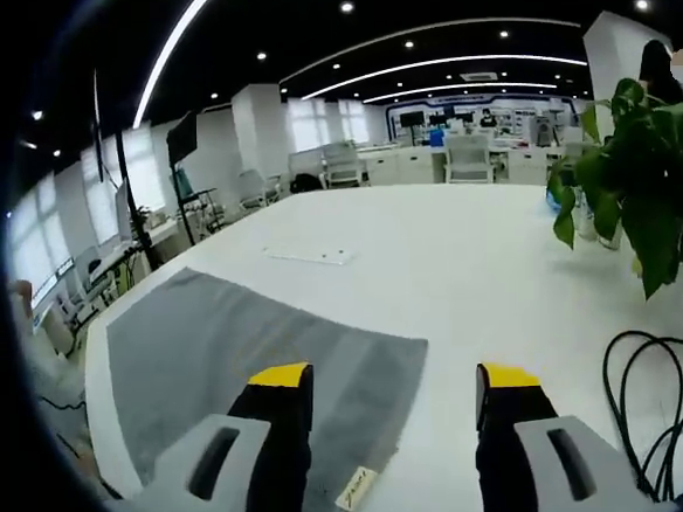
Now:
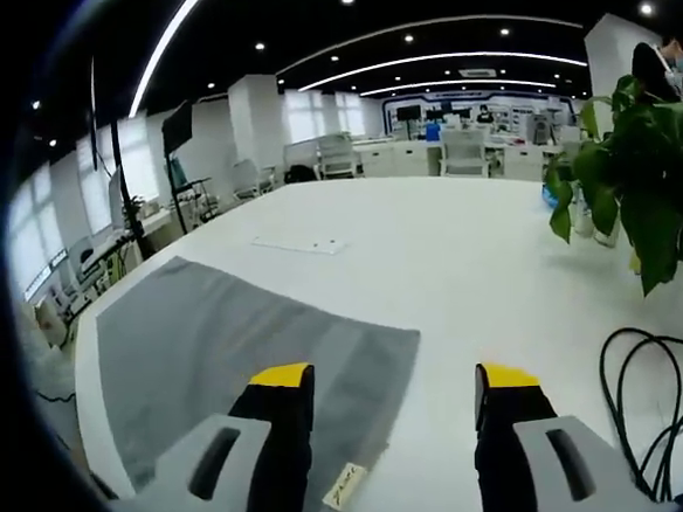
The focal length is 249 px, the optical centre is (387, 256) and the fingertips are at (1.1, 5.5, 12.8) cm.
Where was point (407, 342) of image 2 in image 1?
[414, 351]
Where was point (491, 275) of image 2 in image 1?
[496, 282]
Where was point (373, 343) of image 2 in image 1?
[382, 352]
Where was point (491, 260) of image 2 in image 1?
[496, 266]
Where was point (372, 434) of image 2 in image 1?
[382, 439]
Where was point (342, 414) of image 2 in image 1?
[352, 421]
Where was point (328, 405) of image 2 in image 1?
[339, 412]
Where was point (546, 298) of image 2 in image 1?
[550, 304]
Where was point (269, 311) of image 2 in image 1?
[280, 322]
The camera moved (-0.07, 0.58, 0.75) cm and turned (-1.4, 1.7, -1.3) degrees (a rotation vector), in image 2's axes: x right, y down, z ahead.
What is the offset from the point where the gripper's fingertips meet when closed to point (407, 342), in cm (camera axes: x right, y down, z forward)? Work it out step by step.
Same point in image 1: (414, 351)
Lens distortion: small
Corrected for the turn = (414, 351) rotated by (1.4, -1.7, 1.3) degrees = (404, 344)
Parallax in x = 404 - 407 = -3 px, too small to triangulate
Depth: about 23.2 cm
Right of the camera: about 1.9 cm
Down from the camera: about 8.5 cm
Offset = (right, down, depth) - fingertips = (1.9, 8.5, 23.2) - (1.1, 5.5, 12.8) = (0.8, 3.0, 10.4) cm
Between the fingers? no
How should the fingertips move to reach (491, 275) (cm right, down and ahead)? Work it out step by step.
Same point in image 1: (496, 282)
Lens distortion: small
Corrected for the turn = (496, 282) rotated by (1.4, -1.7, 1.3) degrees = (487, 278)
Parallax in x = 487 - 491 = -4 px, too small to triangulate
Depth: about 31.0 cm
Right of the camera: about 13.9 cm
Down from the camera: about 2.5 cm
Offset = (right, down, depth) - fingertips = (13.9, 2.5, 31.0) - (1.1, 5.5, 12.8) = (12.8, -3.0, 18.2) cm
Between the fingers? no
